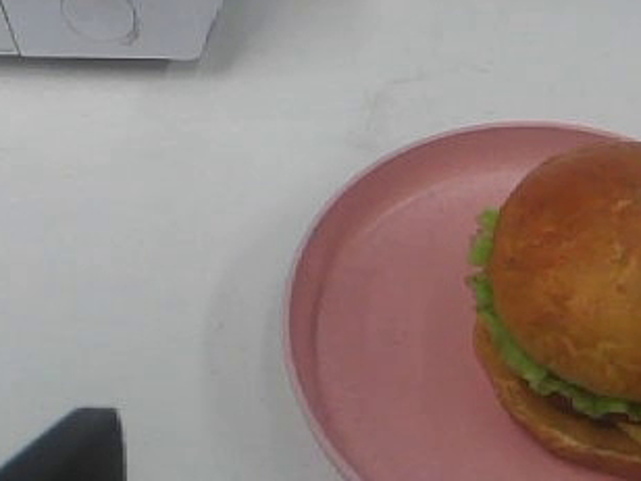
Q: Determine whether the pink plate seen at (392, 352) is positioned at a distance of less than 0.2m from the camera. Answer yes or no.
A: no
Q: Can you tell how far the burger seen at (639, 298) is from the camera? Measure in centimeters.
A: About 32.0cm from the camera.
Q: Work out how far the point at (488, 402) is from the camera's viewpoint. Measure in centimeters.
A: 40.3cm from the camera.
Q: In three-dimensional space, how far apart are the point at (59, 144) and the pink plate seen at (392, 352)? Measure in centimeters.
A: Best guess: 20.9cm.
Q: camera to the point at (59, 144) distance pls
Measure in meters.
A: Approximately 0.524m.
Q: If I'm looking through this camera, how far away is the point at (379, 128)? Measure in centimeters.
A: It's roughly 51.7cm from the lens.
